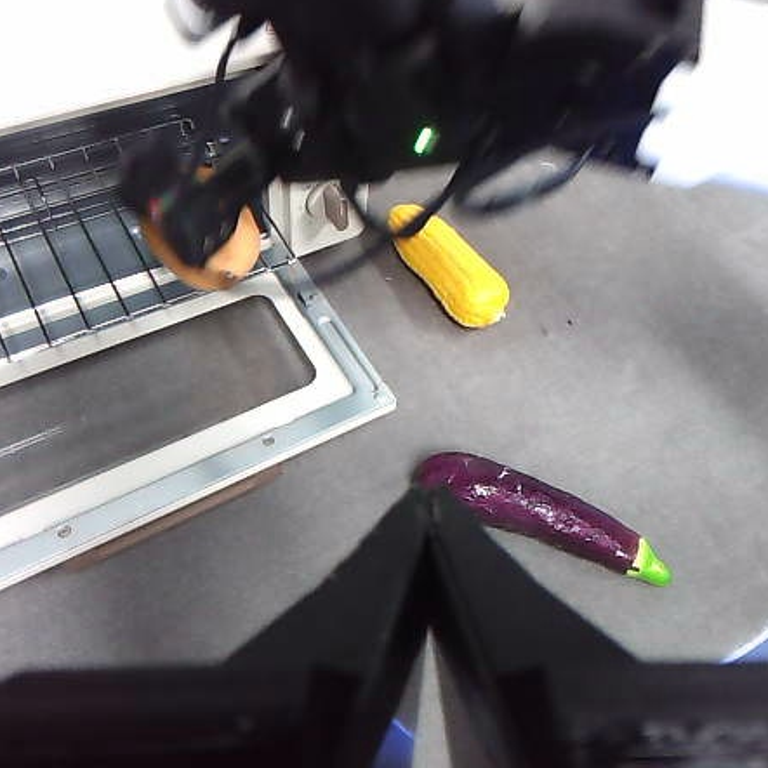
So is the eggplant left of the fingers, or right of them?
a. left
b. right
b
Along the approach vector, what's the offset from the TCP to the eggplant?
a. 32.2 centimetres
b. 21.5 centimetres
a
